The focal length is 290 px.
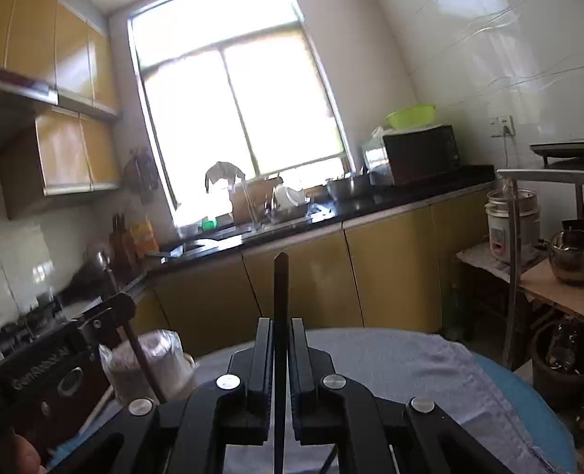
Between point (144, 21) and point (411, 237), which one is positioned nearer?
point (411, 237)

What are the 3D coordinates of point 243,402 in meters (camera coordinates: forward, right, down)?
(0.078, -0.015, 0.052)

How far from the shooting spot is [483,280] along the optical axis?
46.20 inches

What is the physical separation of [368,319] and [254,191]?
950mm

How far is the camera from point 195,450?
0.171 feet

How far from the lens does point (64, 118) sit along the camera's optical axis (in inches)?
39.26

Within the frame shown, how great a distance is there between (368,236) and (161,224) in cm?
123.2

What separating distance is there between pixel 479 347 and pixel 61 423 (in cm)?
160.9

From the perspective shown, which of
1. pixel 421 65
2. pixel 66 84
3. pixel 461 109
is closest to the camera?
pixel 66 84

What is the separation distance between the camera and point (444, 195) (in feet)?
3.83

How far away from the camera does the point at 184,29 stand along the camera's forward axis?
58.66 inches

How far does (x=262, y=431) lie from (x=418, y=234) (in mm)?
1254

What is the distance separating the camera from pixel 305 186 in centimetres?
176.0

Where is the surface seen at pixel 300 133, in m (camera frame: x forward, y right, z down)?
(1.703, 0.055, -0.648)

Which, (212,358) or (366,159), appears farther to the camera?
(366,159)

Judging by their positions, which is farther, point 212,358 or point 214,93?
point 214,93

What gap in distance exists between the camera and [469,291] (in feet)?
3.95

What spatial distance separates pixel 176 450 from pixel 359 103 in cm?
187.6

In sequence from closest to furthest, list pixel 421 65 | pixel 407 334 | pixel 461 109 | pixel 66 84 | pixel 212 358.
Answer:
1. pixel 407 334
2. pixel 212 358
3. pixel 66 84
4. pixel 461 109
5. pixel 421 65

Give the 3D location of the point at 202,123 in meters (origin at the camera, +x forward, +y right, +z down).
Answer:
(1.640, -0.557, -0.723)

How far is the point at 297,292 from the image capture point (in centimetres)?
118.8

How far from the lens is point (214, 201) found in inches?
68.25

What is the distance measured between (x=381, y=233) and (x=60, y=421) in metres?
1.28
